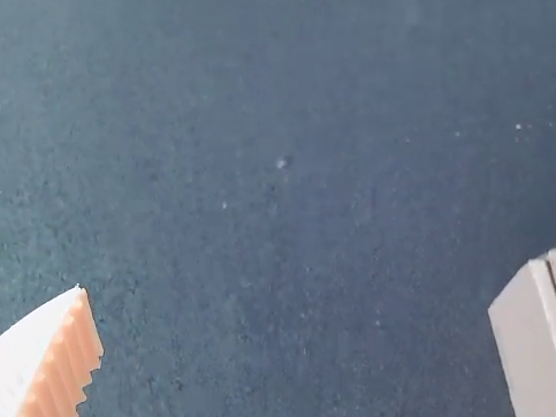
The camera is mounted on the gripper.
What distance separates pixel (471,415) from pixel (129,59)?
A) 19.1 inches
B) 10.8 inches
B
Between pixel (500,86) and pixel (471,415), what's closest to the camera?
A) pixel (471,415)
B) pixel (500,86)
A
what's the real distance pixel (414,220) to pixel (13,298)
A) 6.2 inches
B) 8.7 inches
B
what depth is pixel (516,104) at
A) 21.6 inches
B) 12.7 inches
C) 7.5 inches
B
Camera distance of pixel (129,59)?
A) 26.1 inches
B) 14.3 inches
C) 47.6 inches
B
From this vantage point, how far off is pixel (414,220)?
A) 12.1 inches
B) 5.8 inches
A
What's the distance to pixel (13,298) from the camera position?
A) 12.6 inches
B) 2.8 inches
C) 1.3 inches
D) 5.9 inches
A
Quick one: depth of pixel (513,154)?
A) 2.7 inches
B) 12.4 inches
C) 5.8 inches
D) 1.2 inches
B
